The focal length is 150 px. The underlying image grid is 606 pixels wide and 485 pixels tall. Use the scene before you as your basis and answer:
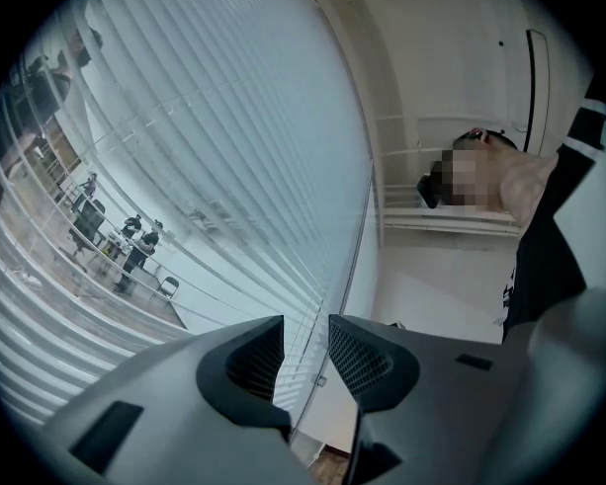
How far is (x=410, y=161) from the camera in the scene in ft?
4.795

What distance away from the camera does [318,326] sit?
1.177 ft

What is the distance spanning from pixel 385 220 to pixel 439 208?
70.7 centimetres

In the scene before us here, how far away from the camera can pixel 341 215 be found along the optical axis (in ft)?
1.456

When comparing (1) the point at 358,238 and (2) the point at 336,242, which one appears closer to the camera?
(2) the point at 336,242

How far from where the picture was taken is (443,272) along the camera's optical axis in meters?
1.372

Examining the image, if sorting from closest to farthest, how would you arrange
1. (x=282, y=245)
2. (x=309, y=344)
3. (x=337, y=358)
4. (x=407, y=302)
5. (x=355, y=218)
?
(x=337, y=358) → (x=282, y=245) → (x=309, y=344) → (x=355, y=218) → (x=407, y=302)

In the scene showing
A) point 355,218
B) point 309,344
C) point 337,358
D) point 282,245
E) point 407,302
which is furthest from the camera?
point 407,302

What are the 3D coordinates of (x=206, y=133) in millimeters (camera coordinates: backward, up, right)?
(-122, 115, -103)

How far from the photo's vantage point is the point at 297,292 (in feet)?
0.928

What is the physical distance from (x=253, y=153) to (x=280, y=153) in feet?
0.184

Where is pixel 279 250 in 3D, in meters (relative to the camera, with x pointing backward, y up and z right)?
(-0.237, -0.013, -0.038)

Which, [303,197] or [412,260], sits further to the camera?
[412,260]

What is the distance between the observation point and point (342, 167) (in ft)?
1.466

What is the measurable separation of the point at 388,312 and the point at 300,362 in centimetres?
152.1

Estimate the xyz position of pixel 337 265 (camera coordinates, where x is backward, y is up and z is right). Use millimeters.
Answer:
(-433, -68, 103)

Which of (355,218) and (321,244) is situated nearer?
(321,244)

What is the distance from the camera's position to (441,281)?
133.2cm

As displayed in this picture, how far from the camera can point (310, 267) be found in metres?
0.318

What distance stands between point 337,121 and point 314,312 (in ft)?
1.936

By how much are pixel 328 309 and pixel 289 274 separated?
218 mm

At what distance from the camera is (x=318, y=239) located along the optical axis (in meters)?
0.337

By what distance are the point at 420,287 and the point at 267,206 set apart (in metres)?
1.933
